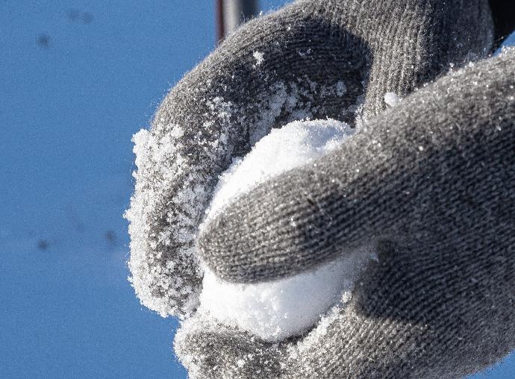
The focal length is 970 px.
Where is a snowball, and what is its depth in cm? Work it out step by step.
Position in the image: (298, 289)
Endpoints: (271, 340), (292, 122)
Span in the image = √((292 − 271)² + (340 − 122)²) = 219 px
True span ≈ 8.0 cm
Distance = focal length × true span ÷ span in the image = 970 × 8.0 ÷ 219 = 35.4 cm
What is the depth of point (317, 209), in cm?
30.2
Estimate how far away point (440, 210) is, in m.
0.31
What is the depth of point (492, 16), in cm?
41.0
